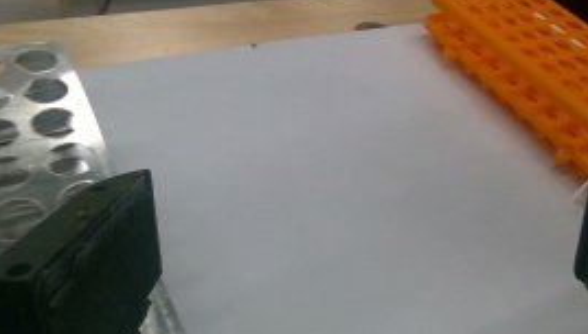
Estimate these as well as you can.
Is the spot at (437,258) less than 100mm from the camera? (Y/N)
N.
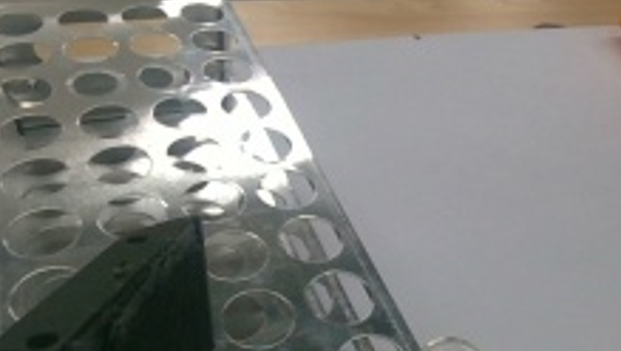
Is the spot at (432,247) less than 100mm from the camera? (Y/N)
N.
